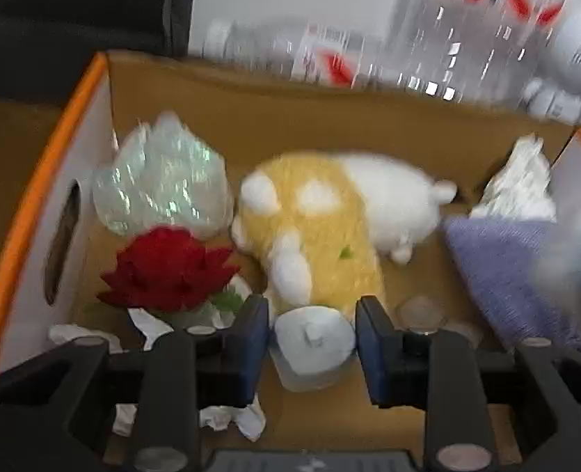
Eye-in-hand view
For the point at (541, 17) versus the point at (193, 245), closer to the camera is the point at (193, 245).
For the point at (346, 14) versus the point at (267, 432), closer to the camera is the point at (267, 432).
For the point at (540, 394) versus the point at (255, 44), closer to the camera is the point at (540, 394).
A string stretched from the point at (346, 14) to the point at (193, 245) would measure 29.5 cm.
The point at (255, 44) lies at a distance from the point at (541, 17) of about 23.3 cm.
